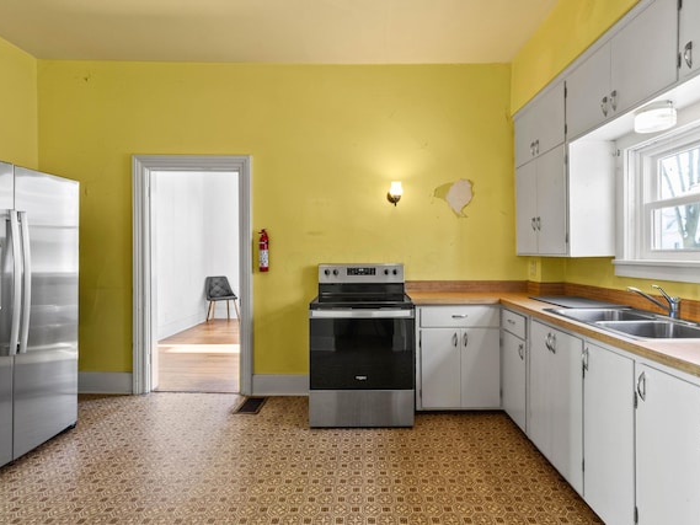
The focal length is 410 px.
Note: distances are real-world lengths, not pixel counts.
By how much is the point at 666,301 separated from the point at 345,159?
241 cm

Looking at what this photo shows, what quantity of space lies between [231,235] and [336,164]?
4.34 metres

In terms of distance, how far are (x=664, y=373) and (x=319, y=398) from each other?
2018mm

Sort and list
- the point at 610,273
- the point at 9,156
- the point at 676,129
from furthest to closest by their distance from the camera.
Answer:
1. the point at 9,156
2. the point at 610,273
3. the point at 676,129

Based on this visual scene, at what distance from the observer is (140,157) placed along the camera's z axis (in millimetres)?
3459

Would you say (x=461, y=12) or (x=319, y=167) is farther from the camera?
(x=319, y=167)

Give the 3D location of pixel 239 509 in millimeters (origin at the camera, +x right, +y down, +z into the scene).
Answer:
(-516, 1158, 1936)

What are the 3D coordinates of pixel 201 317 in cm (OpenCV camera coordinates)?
(-240, 90, 671)

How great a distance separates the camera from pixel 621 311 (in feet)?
7.45

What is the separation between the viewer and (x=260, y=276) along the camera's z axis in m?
3.46

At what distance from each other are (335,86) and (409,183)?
1.02 metres

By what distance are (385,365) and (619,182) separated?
6.17 feet

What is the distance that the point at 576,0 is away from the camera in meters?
2.36

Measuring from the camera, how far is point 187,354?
186 inches

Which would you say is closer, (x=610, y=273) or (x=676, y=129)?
(x=676, y=129)

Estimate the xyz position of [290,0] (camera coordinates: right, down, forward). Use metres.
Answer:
(-0.37, -1.65, 2.60)

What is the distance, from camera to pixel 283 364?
3.46 m

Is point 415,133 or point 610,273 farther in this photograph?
point 415,133

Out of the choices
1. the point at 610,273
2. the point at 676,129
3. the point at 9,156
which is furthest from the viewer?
the point at 9,156

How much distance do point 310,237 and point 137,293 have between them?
4.94 ft

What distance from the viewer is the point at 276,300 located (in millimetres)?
3465

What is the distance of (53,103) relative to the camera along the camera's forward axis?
3501 mm

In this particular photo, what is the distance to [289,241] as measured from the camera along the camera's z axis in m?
3.46
